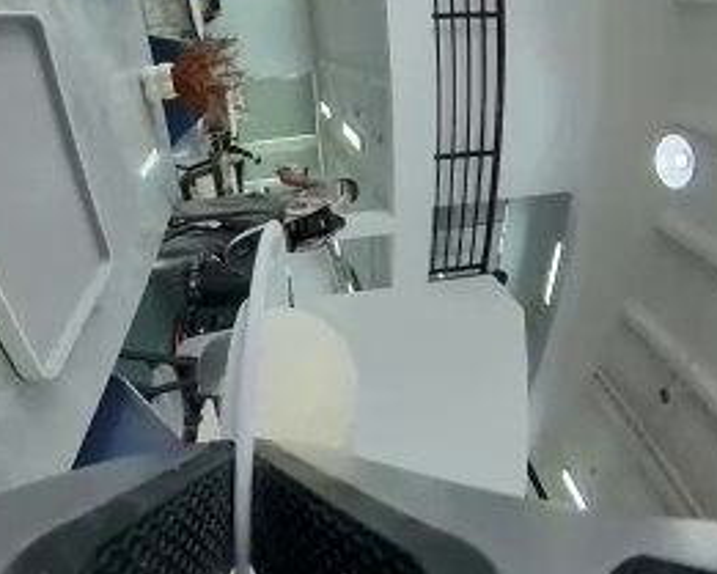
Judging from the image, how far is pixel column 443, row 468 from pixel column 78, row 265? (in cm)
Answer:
Just about 314.8 cm.
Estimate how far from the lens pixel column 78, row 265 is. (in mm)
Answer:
Roughly 459 mm.
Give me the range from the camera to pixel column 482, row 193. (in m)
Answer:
4.789 m from the camera.
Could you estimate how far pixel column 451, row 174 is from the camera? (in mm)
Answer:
4586 mm from the camera.
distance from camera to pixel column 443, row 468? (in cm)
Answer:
310.6 cm.
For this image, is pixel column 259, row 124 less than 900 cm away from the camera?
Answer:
Yep.
